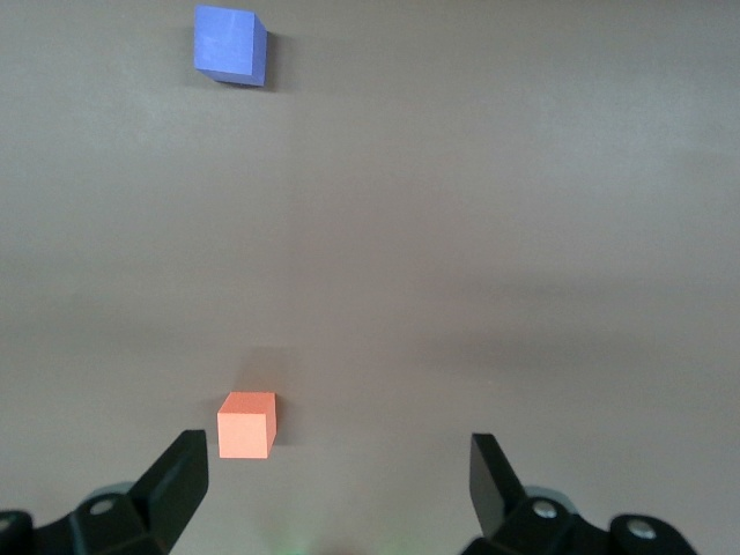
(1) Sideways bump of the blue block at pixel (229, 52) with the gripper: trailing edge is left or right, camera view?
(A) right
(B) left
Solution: (A)
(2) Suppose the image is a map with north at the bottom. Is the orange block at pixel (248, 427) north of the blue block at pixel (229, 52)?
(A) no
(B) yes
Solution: (B)
